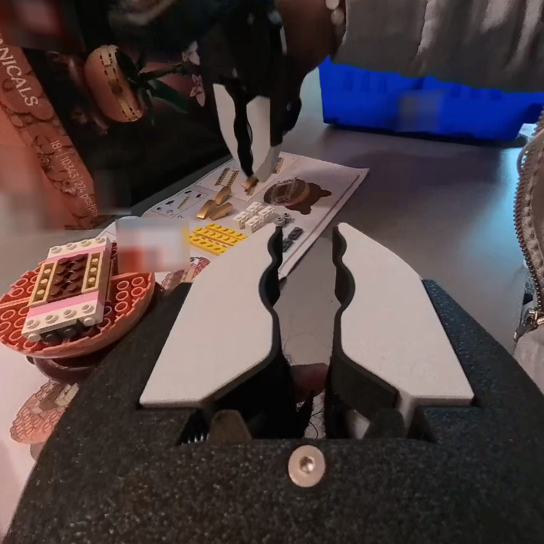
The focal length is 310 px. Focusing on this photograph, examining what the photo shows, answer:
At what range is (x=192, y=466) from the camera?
0.054 meters

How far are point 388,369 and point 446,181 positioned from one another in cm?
34.7

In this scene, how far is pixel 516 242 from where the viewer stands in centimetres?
25.9

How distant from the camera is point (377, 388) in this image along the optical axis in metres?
0.066

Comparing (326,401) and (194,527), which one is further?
(326,401)

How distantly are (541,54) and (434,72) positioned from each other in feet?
0.308

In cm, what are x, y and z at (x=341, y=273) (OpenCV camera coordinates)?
(2.4, 0.0, 10.0)

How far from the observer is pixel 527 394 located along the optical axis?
5.9cm

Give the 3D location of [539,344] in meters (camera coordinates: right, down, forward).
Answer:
(0.148, 0.040, 0.159)

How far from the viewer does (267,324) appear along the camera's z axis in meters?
0.082

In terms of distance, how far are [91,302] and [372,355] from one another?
6.08 inches

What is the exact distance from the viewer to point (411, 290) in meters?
0.086

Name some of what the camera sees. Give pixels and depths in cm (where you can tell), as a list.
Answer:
- partly built round brown pot (72,299): 17.8 cm
- grey table (439,219): 29.1 cm
- booklet (338,183): 35.3 cm
- blue bin (431,106)
- dark set box (68,70): 25.9 cm

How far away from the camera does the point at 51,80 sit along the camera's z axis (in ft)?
0.835

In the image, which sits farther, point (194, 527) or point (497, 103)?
point (497, 103)

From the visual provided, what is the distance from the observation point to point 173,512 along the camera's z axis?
50 millimetres

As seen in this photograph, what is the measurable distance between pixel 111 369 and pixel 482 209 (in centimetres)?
34.6
